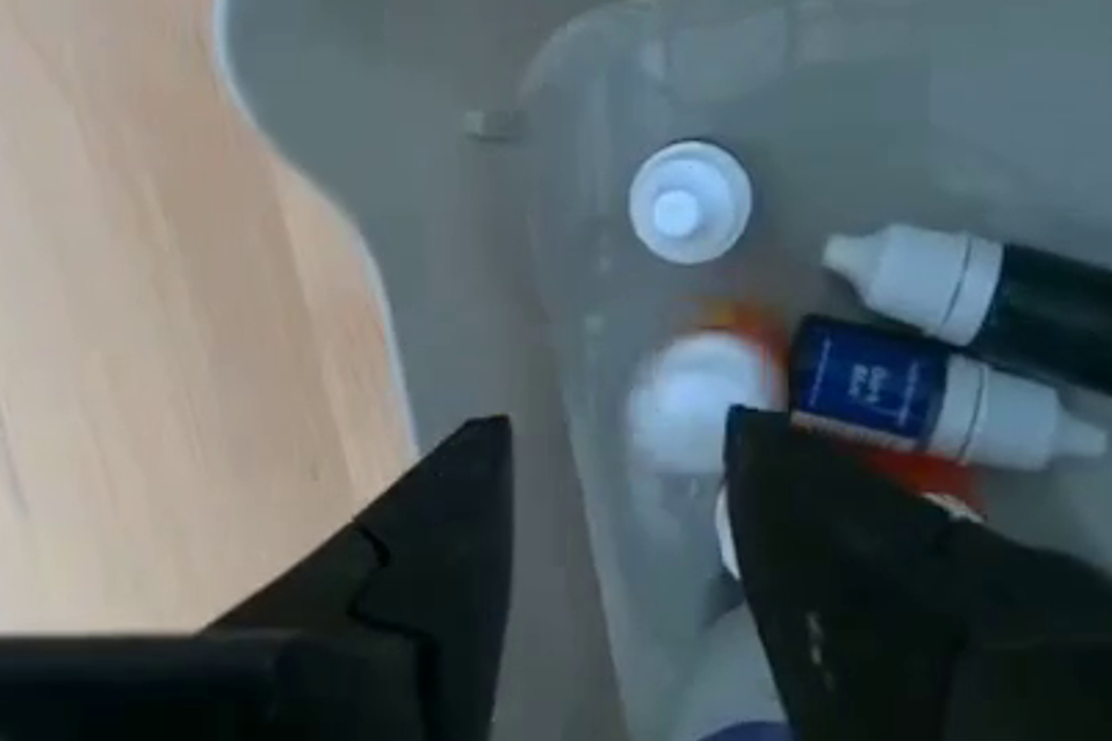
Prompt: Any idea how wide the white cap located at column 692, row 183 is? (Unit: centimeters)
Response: 1.7 cm

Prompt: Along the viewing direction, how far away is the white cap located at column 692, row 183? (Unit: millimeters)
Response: 127 mm

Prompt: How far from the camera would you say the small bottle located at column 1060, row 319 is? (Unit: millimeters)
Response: 130 mm

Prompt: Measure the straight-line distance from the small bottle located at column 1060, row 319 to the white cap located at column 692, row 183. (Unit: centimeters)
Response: 5.8 cm

